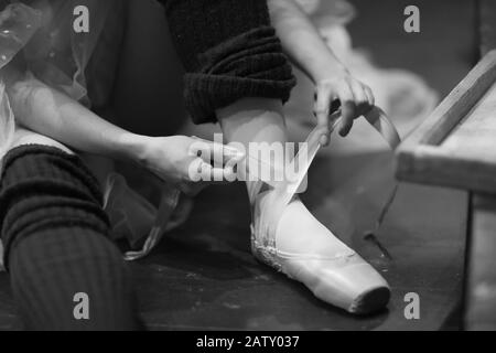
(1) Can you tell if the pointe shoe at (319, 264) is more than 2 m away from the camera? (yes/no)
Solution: no
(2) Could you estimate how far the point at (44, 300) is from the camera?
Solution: The camera is 1.41 m from the point at (44, 300).
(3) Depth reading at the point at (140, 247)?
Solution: 1.69 m from the camera.
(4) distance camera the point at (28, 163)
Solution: About 1.53 m.
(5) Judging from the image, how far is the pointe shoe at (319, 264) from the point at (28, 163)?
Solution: Just about 0.39 m.
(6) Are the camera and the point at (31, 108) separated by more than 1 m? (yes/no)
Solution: yes
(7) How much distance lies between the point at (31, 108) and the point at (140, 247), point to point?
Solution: Best guess: 0.25 m.
